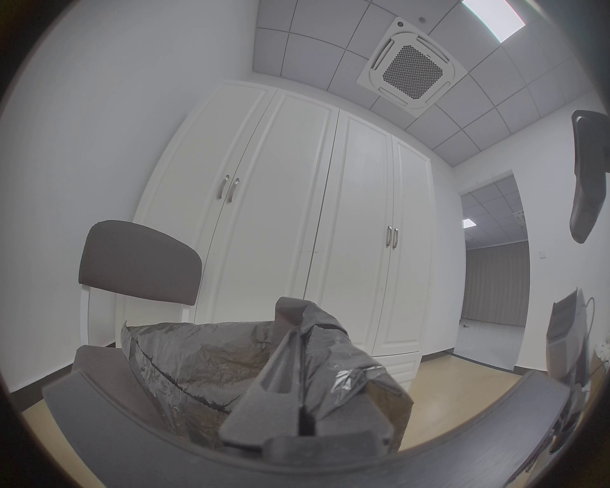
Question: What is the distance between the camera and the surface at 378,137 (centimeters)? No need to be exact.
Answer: 87 centimetres

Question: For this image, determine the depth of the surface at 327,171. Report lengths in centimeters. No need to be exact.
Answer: 74 centimetres

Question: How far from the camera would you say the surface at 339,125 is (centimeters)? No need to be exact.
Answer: 80 centimetres

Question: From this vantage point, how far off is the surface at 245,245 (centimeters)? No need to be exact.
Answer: 61 centimetres

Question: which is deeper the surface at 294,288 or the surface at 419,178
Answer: the surface at 419,178

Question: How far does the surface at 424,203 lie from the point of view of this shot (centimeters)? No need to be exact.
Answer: 89 centimetres

